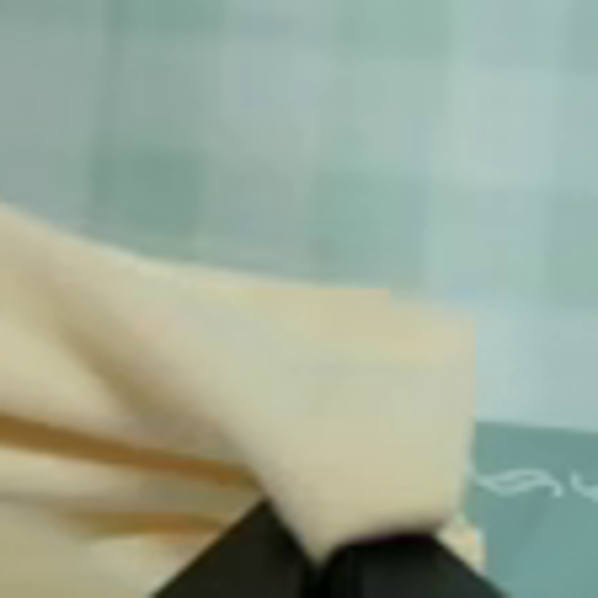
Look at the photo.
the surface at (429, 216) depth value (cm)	44
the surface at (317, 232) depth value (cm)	44
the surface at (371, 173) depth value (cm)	44
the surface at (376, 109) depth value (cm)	44
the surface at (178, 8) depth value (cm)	44
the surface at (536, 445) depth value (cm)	44
